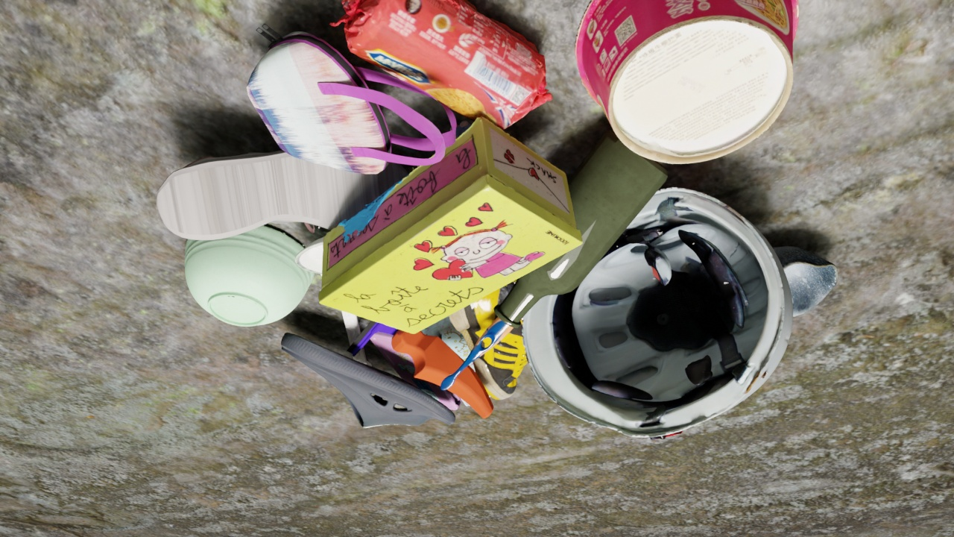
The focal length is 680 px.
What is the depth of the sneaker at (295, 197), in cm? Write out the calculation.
Edges: (157, 196), (403, 175)
True size across the view ~ 24.4 cm
Apparent size = sqrt((403 - 157)**2 + (196 - 175)**2) = 247 px
Distance from the camera = focal length * true size / apparent size = 680 * 24.4 / 247 = 67.2 cm
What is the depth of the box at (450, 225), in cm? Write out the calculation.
Edges: (354, 315), (551, 164)
True size across the view ~ 22.4 cm
Apparent size = sqrt((551 - 354)**2 + (315 - 164)**2) = 248 px
Distance from the camera = focal length * true size / apparent size = 680 * 22.4 / 248 = 61.4 cm
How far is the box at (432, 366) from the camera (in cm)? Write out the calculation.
Edges: (372, 336), (490, 414)
True size across the view ~ 20.0 cm
Apparent size = sqrt((490 - 372)**2 + (414 - 336)**2) = 141 px
Distance from the camera = focal length * true size / apparent size = 680 * 20.0 / 141 = 96.5 cm
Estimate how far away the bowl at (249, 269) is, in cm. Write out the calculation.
Edges: (185, 276), (314, 276)
True size across the view ~ 15.1 cm
Apparent size = 314 - 185 = 129 px
Distance from the camera = focal length * true size / apparent size = 680 * 15.1 / 129 = 79.6 cm
